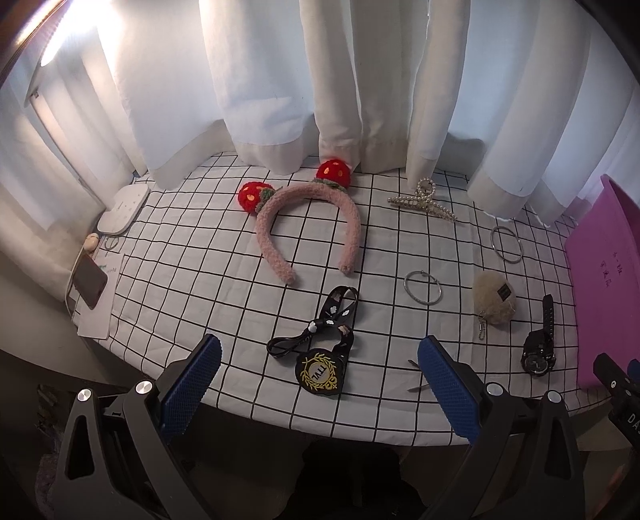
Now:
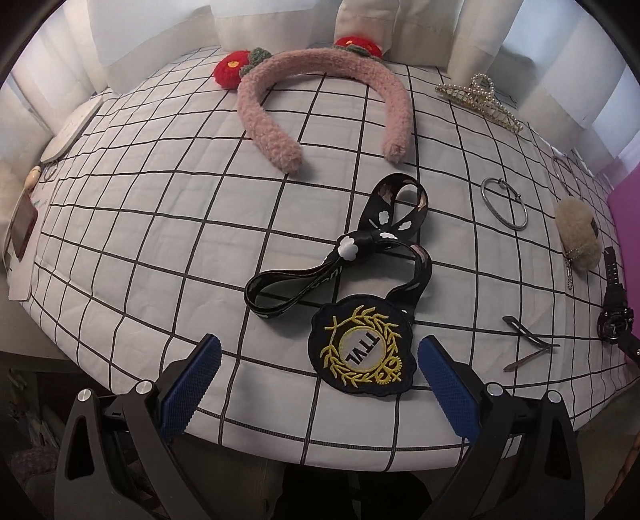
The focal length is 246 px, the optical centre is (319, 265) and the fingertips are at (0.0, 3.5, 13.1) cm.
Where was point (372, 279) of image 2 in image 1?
[327, 340]
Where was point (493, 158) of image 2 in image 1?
[422, 253]
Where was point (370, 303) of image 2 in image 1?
[323, 352]
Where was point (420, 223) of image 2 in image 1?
[354, 311]
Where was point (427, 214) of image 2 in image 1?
[361, 304]
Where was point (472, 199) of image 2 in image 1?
[395, 290]
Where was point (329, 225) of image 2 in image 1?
[307, 313]
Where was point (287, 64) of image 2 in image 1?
[284, 198]
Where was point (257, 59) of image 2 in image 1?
[265, 198]
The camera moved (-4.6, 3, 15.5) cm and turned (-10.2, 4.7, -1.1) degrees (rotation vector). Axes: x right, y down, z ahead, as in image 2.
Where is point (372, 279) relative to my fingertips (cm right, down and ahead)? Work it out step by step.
Same point in image 1: (327, 340)
Lens distortion: small
Without the rotation = (327, 340) rotated by (10.2, -4.7, 1.1) degrees = (306, 294)
Parallax in x = 306 - 372 = -66 px
Pixels from centre = 306 - 319 = -13 px
Depth = (focal length * move right - pixels from centre * move ahead) / parallax = (246 * (-4.6) - (-13) * 15.5) / (-66) = (-1131.6 - (-201.5)) / (-66) = -930.1 / (-66) = 14.1 cm
Right of the camera = (x - centre x) * depth / focal length = (372 - 319) * 14.1 / 246 = 3.0 cm
Down from the camera = (y - centre y) * depth / focal length = (279 - 265) * 14.1 / 246 = 0.8 cm
From the fingertips = (right, down, depth) - fingertips = (3.0, 0.8, 14.1) - (0.0, 3.5, 13.1) = (3.0, -2.7, 1.0) cm
Would the fingertips close on that exact spot? no
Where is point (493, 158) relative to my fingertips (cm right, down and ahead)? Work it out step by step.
Same point in image 1: (422, 253)
Lens distortion: too large to triangulate
Depth by eye ~ 17.6 cm
Right of the camera ~ 16.8 cm
Down from the camera ~ -10.4 cm
From the fingertips = (right, down, depth) - fingertips = (16.8, -10.4, 17.6) - (0.0, 3.5, 13.1) = (16.8, -13.9, 4.5) cm
Would the fingertips close on that exact spot? no
